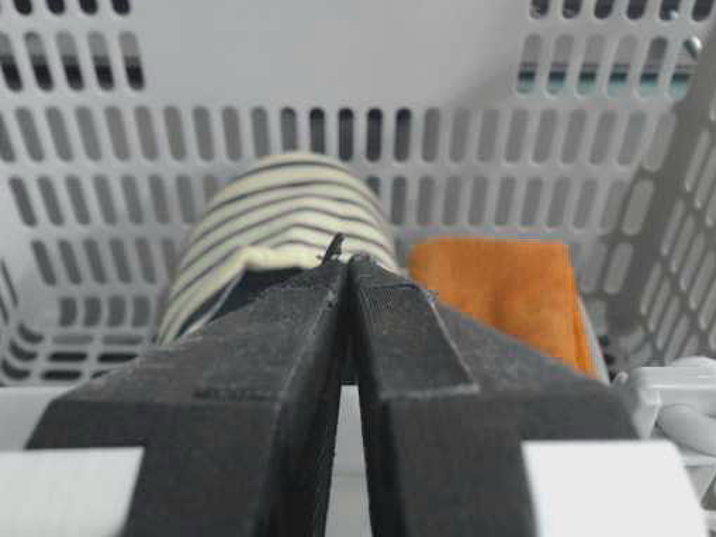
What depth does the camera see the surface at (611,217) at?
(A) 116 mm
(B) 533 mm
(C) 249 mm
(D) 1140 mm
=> B
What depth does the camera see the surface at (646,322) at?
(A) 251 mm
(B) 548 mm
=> B
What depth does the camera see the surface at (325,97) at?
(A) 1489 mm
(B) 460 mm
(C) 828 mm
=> B
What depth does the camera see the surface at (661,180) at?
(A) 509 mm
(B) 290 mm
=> A
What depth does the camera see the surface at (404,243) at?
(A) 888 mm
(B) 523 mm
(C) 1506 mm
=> B
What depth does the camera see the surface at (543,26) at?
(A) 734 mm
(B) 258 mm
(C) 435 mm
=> C
